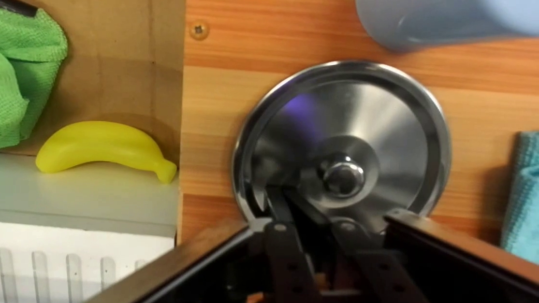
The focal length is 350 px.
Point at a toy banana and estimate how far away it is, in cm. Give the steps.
Pixel: (99, 145)
Edges: (43, 144), (162, 155)
Size in the image = √((162 - 43)² + (155 - 144)²) = 120 px
Physical size ≈ 8.4 cm
Distance = focal length · physical size / size in the image = 350 · 8.4 / 120 = 24.5 cm
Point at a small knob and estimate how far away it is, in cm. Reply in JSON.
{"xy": [344, 179], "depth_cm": 16.5}
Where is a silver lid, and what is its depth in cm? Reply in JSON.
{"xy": [389, 131], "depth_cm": 15.8}
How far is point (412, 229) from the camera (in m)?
0.123
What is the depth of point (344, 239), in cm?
11.7
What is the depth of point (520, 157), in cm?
15.8
